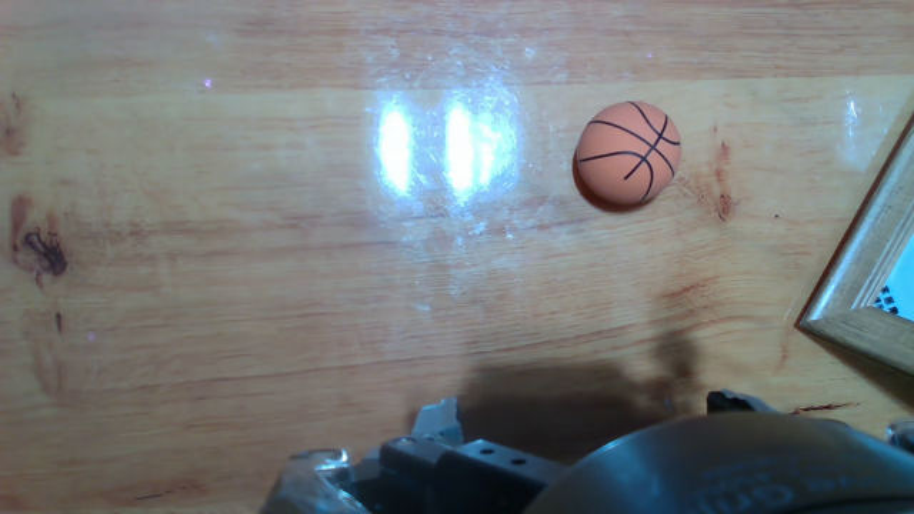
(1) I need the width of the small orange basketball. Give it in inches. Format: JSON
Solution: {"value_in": 2.3}
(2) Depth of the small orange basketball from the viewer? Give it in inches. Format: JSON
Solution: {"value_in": 14.4}
